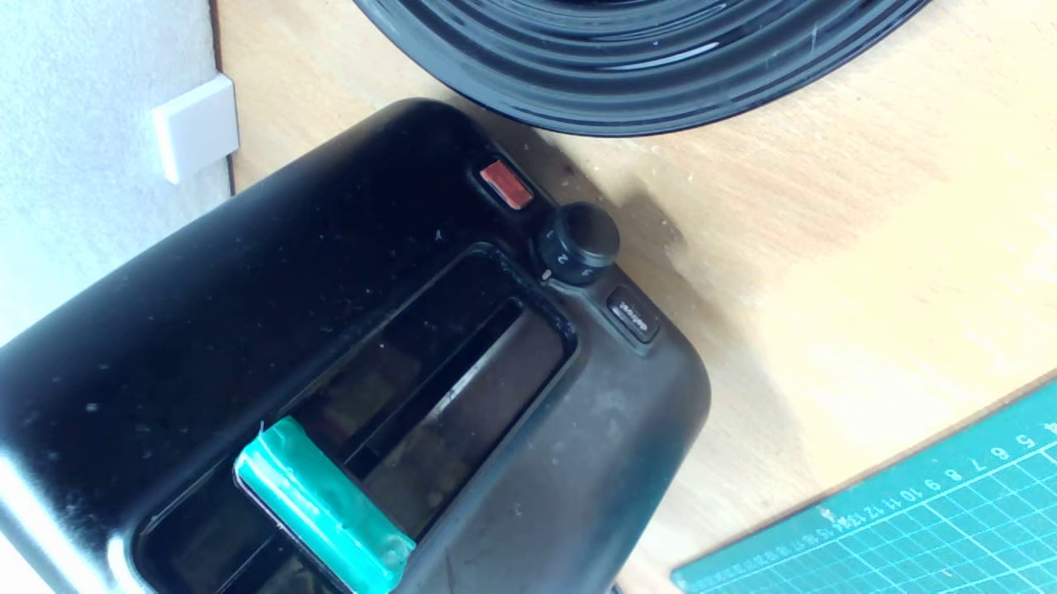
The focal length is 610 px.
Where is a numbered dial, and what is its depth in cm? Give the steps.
Pixel: (578, 242)
Endpoints: (547, 269), (609, 216)
Span in the image = sqrt((609 - 547)^2 + (269 - 216)^2) = 82 px
Physical span: about 4.0 cm
Distance from the camera = focal length * physical span / span in the image = 610 * 4.0 / 82 = 29.8 cm
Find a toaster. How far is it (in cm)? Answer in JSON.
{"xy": [248, 330], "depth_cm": 20.7}
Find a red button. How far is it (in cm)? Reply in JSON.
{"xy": [505, 183], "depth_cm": 29.0}
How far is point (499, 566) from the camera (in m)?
0.215
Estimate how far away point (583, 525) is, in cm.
24.0
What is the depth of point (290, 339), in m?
0.211
